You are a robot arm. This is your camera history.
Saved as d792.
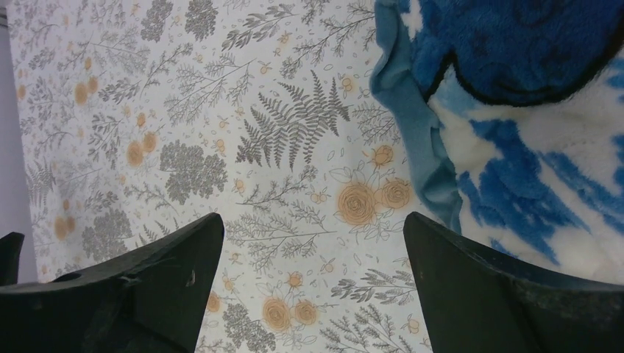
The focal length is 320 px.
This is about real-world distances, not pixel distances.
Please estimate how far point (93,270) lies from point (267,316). 33.9 cm
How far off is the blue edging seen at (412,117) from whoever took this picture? 20.9 cm
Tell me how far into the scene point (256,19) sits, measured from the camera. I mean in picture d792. 37.1 cm
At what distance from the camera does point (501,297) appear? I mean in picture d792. 7.1 cm
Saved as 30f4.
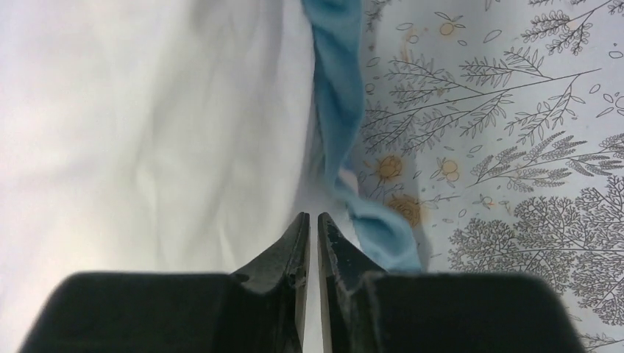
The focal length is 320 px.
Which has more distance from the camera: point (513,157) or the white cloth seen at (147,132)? the white cloth seen at (147,132)
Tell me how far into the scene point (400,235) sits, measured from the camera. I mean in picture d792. 30.7 cm
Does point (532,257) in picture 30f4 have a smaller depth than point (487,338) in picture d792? nope
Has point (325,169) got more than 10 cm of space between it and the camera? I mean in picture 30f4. yep
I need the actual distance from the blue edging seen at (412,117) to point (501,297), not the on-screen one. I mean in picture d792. 15.5 cm
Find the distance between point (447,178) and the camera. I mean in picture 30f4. 24.2 cm
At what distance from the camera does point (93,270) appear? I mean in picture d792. 8.1 cm
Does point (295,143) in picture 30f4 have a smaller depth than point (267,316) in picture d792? yep
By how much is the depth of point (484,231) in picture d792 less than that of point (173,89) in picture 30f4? 6.8 cm
